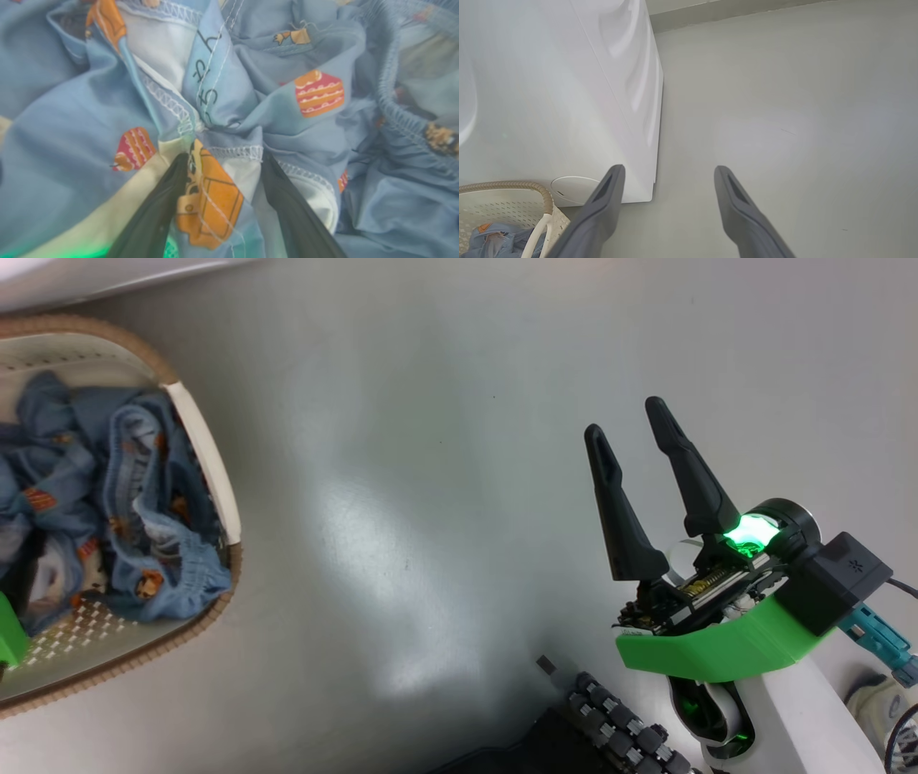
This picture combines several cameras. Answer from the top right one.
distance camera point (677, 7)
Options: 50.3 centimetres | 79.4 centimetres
79.4 centimetres

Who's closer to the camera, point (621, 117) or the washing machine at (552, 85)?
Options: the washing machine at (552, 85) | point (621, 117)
the washing machine at (552, 85)

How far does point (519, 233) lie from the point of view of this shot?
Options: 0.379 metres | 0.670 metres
0.379 metres

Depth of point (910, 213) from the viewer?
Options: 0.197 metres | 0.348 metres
0.348 metres

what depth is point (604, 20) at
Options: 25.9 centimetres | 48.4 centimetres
25.9 centimetres

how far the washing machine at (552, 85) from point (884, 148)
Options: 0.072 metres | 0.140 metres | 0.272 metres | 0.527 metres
0.527 metres

